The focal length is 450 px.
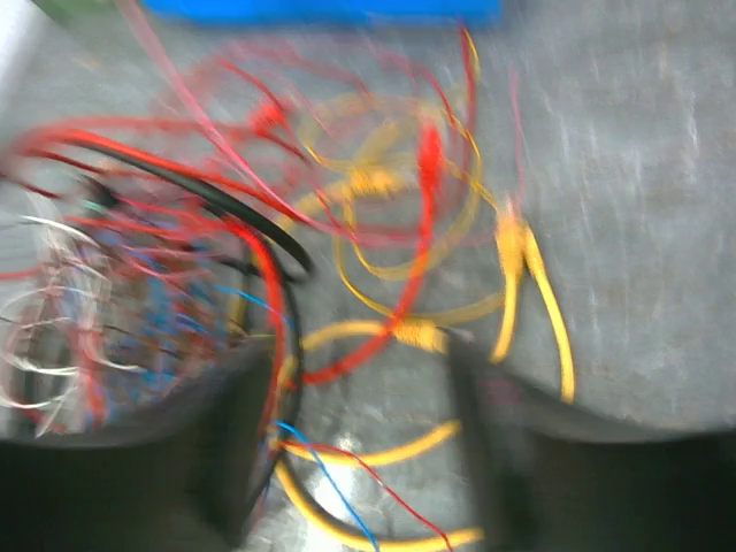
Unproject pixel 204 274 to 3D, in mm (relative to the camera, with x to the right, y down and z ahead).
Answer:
(-112, -2, 311)

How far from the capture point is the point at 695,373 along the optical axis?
0.223 m

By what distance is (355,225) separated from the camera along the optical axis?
301mm

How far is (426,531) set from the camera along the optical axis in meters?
0.233

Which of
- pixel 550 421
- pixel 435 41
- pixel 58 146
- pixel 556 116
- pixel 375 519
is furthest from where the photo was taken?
pixel 58 146

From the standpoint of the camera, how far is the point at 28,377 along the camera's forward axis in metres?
0.335

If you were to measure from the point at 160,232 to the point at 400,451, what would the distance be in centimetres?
23.1

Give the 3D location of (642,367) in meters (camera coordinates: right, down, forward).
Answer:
(0.143, 0.047, 0.230)

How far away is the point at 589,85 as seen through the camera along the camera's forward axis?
28.8 centimetres

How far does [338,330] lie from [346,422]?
5.5cm

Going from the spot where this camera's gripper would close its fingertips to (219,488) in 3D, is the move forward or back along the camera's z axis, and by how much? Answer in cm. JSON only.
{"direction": "back", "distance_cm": 6.4}

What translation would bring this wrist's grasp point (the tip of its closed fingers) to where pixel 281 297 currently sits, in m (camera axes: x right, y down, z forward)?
(-0.046, -0.009, 0.103)

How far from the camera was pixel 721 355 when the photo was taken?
0.222 meters

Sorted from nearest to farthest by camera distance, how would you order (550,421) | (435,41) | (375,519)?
(550,421) < (375,519) < (435,41)

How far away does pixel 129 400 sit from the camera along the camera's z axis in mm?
297

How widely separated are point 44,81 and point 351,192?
38.6 cm

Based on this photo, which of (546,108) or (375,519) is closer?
(375,519)

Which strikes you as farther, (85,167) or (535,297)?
(85,167)

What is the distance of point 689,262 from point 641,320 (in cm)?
4.1

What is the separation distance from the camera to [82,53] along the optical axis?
1.503ft

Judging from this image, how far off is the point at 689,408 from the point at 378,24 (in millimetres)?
333

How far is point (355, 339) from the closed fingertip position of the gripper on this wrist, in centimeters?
12.8

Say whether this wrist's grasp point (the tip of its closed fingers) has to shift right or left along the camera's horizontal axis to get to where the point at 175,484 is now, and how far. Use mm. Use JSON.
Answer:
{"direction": "left", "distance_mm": 26}

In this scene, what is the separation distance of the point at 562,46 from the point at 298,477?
0.326 metres

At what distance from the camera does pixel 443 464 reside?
0.242m

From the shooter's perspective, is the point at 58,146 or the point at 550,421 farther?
the point at 58,146

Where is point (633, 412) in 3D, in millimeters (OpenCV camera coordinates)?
(135, 68, 225)
